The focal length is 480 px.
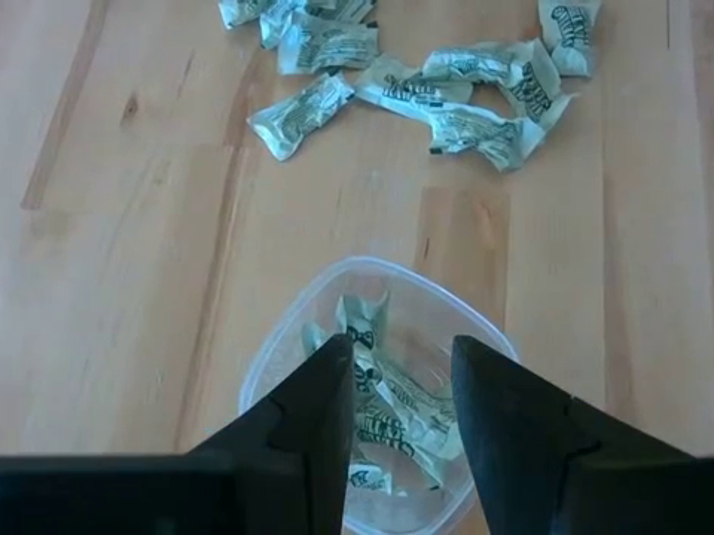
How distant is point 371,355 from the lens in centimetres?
19.1

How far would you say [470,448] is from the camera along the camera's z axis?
0.092 meters

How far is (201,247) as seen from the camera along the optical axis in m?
0.245

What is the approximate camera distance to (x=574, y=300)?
217mm

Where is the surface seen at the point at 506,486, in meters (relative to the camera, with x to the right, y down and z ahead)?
(0.024, 0.035, 0.076)

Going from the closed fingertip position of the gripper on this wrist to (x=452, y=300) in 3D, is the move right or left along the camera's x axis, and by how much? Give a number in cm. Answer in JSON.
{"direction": "right", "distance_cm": 3.4}

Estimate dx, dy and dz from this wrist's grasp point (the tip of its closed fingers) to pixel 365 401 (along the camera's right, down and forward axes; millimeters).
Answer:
(-7, 36, 91)

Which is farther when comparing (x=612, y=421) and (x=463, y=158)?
(x=463, y=158)

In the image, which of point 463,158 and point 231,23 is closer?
point 463,158

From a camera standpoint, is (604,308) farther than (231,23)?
No

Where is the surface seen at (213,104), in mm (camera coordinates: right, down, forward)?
(-81, -91, 271)

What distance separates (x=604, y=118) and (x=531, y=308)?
108 millimetres

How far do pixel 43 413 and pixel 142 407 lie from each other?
0.049 metres

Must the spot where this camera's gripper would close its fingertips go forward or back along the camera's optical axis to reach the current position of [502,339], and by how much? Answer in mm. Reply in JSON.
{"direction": "forward", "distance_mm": 106}

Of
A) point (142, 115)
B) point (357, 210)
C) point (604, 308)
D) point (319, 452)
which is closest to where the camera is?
point (319, 452)

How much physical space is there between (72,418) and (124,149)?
0.144 metres

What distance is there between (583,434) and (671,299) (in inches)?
7.32

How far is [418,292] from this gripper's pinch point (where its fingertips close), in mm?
118

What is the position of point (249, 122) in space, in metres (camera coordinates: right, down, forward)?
(-0.059, -0.079, 0.262)

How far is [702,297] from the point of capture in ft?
0.692

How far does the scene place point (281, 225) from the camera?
24.4 centimetres

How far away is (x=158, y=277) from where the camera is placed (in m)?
0.242

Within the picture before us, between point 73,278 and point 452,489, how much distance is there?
0.689ft

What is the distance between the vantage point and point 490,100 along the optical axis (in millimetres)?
253

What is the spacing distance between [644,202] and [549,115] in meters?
0.062

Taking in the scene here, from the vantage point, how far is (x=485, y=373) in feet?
0.277

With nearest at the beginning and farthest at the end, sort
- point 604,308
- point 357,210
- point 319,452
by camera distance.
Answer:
point 319,452
point 604,308
point 357,210
